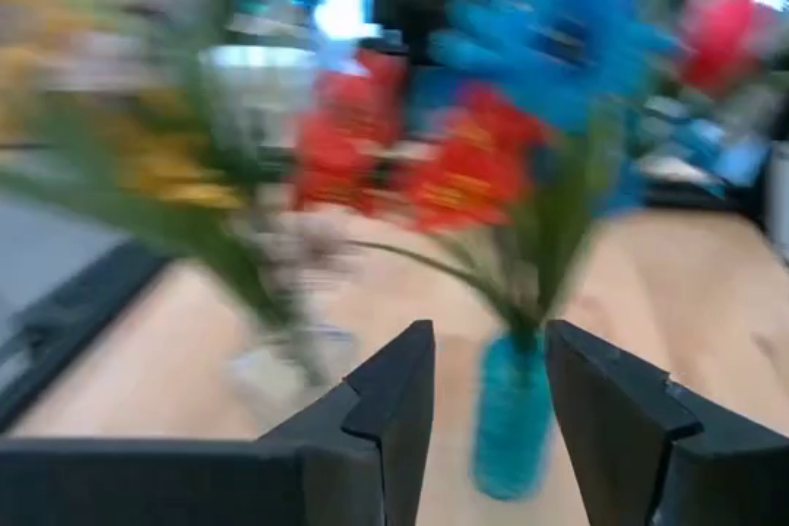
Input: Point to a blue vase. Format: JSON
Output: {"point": [510, 417]}
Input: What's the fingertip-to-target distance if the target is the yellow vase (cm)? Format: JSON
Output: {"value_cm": null}
